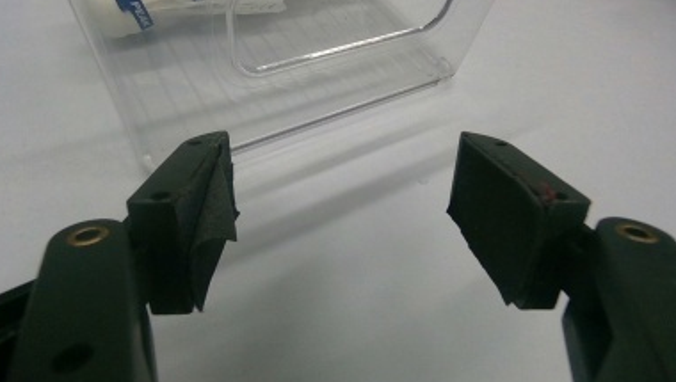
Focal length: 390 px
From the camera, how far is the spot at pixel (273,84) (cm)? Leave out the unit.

17.5

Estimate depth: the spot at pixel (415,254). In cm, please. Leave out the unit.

14.4

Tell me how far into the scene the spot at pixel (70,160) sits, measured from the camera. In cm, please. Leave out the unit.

13.8

